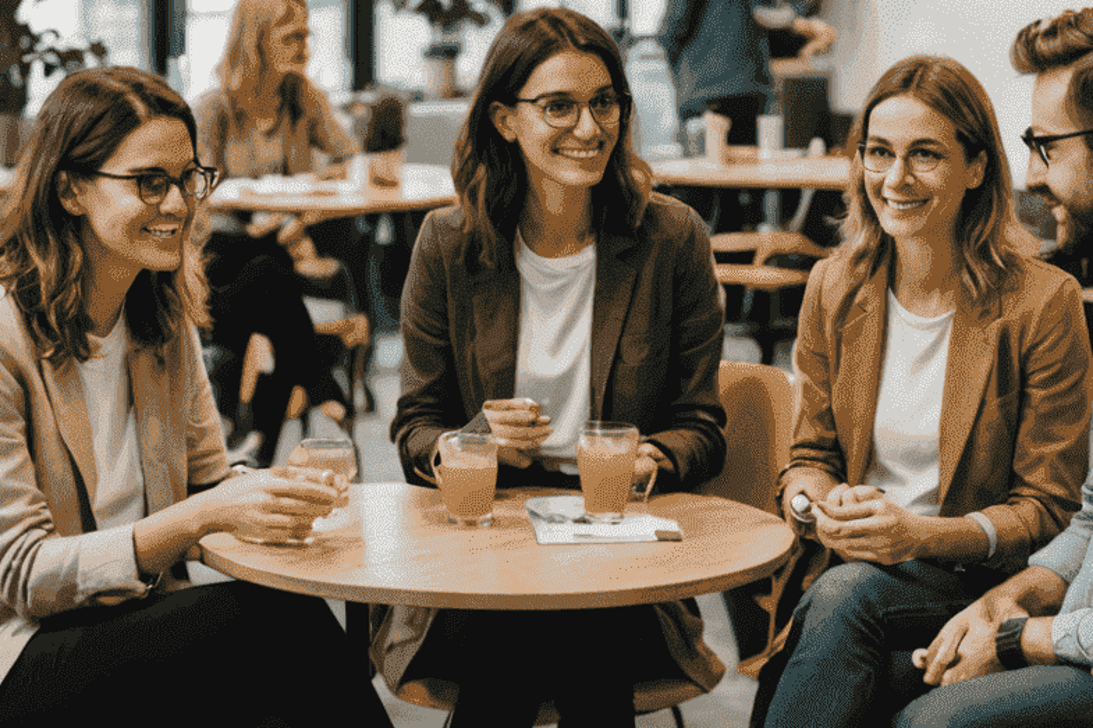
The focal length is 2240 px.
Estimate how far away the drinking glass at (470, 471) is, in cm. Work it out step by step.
Endpoints: (466, 429), (466, 524)
Actual size ≈ 12.3 cm
Apparent size = 524 - 429 = 95 px
Distance from the camera = focal length × actual size / apparent size = 2240 × 12.3 / 95 = 290.0 cm
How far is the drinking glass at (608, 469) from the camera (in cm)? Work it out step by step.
Endpoints: (608, 423), (602, 516)
Actual size ≈ 12.1 cm
Apparent size = √((608 - 602)² + (516 - 423)²) = 93 px
Distance from the camera = focal length × actual size / apparent size = 2240 × 12.1 / 93 = 291.4 cm
